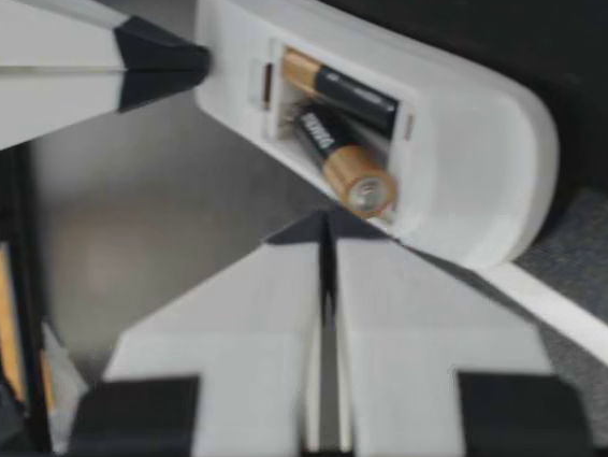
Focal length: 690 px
The 3D distance between the battery at (345, 163) and the thin white strip at (565, 316) comes to 2.6 in.
Depth-wise, of the battery at (345, 163) and pixel (37, 267), the nearer is the battery at (345, 163).
The vector from pixel (460, 158) to pixel (37, 267) has a length of 20.6 in.
The distance between the camera and the thin white strip at (565, 316) comes out to 6.6 in.
Pixel (411, 152) has a depth from the camera of 6.5 in.
A string stretched from pixel (67, 0) to pixel (569, 26) would measure 5.7 in.
Between pixel (460, 158) and pixel (67, 0), the one closer to the camera is pixel (460, 158).
The range from the camera to pixel (63, 99) is 8.1 in.
